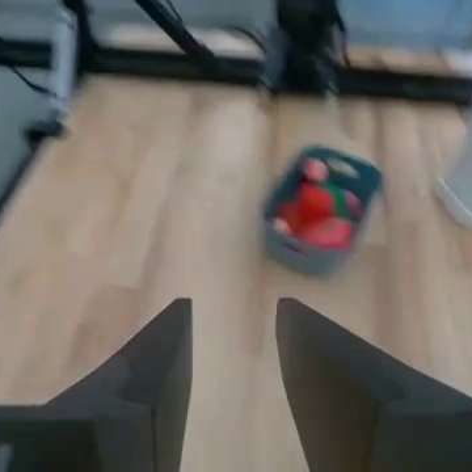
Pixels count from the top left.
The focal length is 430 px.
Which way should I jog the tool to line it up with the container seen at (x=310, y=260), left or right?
right
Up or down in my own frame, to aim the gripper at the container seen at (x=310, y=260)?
down
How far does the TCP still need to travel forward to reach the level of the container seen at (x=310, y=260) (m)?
approx. 0.309 metres
